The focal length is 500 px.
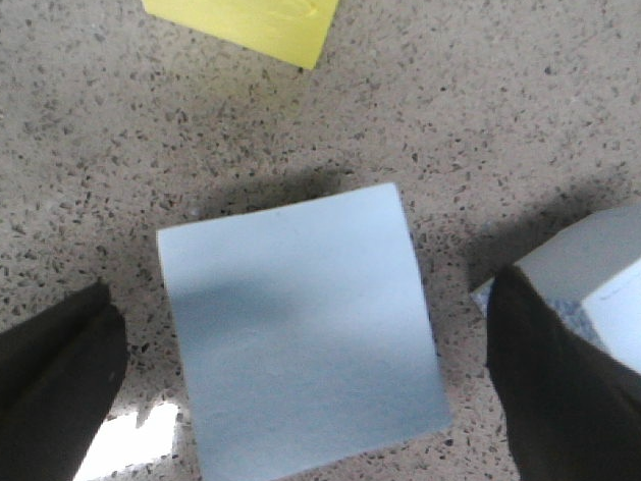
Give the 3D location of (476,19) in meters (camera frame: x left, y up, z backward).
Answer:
(-0.061, 0.087, -0.195)

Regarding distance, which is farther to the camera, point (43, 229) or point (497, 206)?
point (497, 206)

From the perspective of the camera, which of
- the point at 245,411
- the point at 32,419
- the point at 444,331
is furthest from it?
the point at 444,331

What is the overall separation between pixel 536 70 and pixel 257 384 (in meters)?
0.164

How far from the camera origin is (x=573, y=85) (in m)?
0.199

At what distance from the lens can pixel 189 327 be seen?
0.361 ft

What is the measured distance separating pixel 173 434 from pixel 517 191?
14.9 centimetres

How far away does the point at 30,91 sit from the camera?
0.165m

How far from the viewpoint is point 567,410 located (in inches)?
3.00

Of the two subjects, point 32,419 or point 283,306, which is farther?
point 283,306

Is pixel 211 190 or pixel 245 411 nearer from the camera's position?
pixel 245 411

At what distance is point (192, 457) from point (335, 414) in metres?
0.075

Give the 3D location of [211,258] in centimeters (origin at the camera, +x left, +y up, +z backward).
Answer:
(2.4, -0.4, -11.2)

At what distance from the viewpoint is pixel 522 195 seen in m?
0.192

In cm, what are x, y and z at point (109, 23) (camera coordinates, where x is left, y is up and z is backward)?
(7.3, 7.5, -17.1)

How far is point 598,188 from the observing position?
0.648ft

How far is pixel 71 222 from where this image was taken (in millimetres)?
164

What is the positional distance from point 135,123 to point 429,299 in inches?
4.74

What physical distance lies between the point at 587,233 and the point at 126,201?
0.157m

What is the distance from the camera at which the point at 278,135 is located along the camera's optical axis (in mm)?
178

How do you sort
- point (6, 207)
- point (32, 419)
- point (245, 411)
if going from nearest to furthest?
point (32, 419), point (245, 411), point (6, 207)

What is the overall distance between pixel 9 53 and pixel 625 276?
0.198 m

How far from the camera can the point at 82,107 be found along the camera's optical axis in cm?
16.7
